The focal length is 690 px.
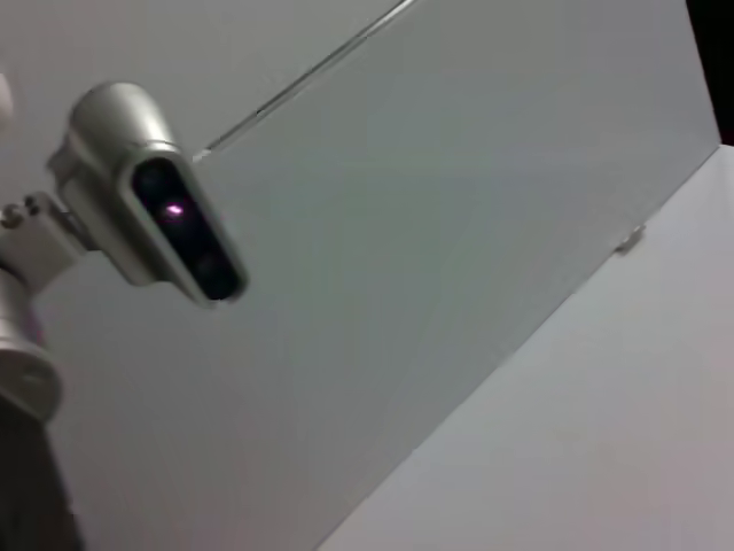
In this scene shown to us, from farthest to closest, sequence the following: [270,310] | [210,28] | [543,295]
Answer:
1. [543,295]
2. [270,310]
3. [210,28]

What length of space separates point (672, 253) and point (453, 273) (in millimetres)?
283

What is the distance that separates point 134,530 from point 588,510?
1.353 ft

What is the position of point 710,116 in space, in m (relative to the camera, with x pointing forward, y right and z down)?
(0.898, 0.430, -0.206)

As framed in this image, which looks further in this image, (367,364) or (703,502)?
(367,364)

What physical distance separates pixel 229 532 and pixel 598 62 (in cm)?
62.8

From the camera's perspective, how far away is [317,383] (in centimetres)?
68.6

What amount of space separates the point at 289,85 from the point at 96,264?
0.222 metres

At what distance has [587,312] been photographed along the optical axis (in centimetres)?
81.9

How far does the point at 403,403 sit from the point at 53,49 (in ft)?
1.535

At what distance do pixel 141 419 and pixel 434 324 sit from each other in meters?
0.310

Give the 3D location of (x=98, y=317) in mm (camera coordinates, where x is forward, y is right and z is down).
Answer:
(565, -223, 32)

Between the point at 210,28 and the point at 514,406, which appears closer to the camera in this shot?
the point at 210,28

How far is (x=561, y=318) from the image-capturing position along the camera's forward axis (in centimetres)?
82.9

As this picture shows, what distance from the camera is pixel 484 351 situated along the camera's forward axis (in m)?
0.796

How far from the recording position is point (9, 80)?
0.504m

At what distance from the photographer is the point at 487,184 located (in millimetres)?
739

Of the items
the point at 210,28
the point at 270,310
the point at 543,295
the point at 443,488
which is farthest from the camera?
the point at 543,295

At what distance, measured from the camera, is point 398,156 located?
2.218 ft

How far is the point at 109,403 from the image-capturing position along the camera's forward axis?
1.913 ft

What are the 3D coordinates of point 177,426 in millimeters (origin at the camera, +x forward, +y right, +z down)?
(619, -175, 132)

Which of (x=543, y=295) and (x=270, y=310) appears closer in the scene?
(x=270, y=310)

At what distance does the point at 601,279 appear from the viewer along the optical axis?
846 millimetres
